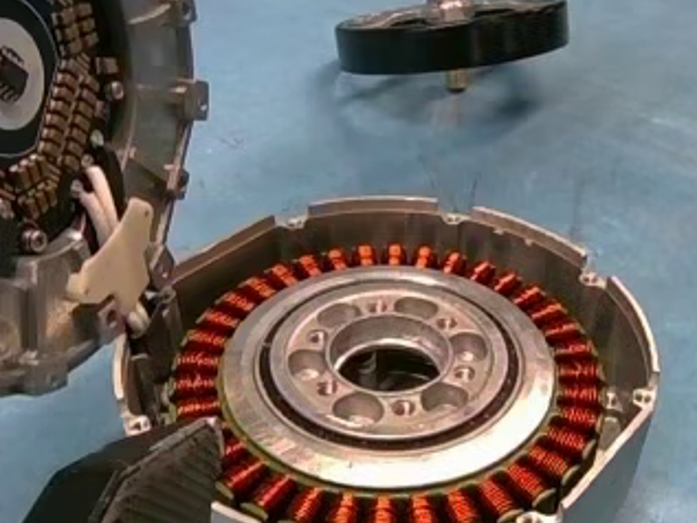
> How far back is pixel (440, 236) relative to pixel (260, 436), as seen by the camera?
around 4.8 centimeters
> Between pixel (370, 161) and pixel (106, 240), how far is it?
around 13.2 centimeters
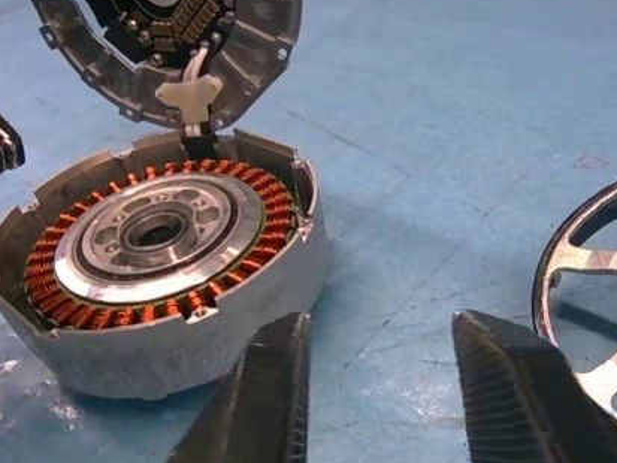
> How far back is pixel (274, 75) relative to pixel (263, 345), as seen by the camera?
around 9.8 centimeters
> Between pixel (174, 303) and pixel (145, 97), how far is it?
around 8.9 centimeters
